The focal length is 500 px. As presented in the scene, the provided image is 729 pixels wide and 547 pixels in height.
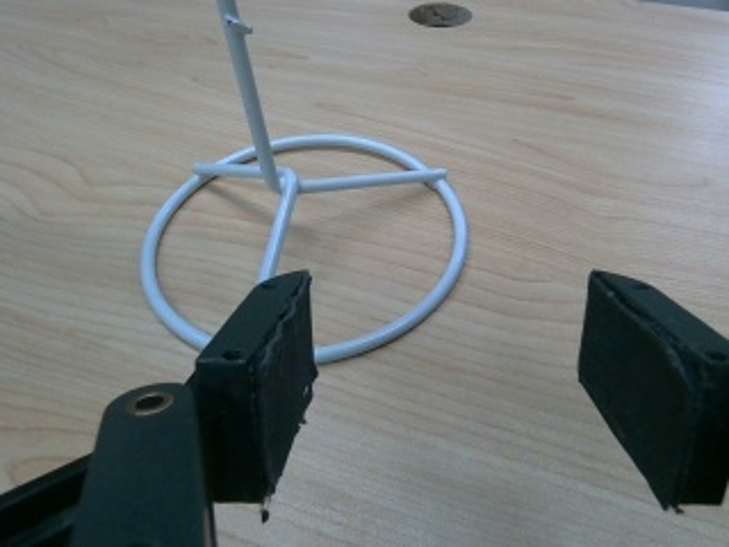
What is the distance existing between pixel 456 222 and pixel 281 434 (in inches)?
5.85

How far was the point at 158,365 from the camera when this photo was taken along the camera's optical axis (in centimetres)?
17.6

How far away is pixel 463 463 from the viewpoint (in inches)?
5.69

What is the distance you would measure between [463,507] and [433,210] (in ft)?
0.41

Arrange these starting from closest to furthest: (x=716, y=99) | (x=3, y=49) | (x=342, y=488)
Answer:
(x=342, y=488) < (x=716, y=99) < (x=3, y=49)

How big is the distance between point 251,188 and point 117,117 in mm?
114

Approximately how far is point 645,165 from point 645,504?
6.68 inches

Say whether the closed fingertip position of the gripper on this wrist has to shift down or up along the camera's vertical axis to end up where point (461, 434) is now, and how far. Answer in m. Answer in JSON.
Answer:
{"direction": "down", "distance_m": 0.043}

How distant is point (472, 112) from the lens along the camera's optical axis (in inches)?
10.92

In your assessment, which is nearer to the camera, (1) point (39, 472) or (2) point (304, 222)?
(1) point (39, 472)

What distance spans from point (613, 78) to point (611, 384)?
276 millimetres

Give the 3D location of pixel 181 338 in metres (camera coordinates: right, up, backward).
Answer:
(-0.065, -0.023, -0.182)

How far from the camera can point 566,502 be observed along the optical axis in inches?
5.30

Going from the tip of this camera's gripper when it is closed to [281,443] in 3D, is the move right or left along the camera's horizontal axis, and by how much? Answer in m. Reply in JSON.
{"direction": "left", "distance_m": 0.031}

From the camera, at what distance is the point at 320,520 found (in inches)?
5.41

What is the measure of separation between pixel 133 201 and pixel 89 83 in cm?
13.8

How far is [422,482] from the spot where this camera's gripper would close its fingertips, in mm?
62

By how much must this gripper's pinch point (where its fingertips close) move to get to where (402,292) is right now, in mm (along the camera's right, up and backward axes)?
(-3, -1, -79)

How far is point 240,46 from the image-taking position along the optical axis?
154mm

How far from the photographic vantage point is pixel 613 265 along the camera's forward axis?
0.634 feet

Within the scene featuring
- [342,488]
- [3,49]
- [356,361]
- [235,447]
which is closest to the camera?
[235,447]

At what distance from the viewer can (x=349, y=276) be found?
198 mm

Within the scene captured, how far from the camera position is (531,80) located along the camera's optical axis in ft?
0.98

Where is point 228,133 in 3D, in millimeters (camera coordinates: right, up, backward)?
(-73, 76, -276)

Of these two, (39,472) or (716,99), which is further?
(716,99)

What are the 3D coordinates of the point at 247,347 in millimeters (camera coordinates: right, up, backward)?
(-17, -11, -72)

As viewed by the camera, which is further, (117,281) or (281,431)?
(117,281)
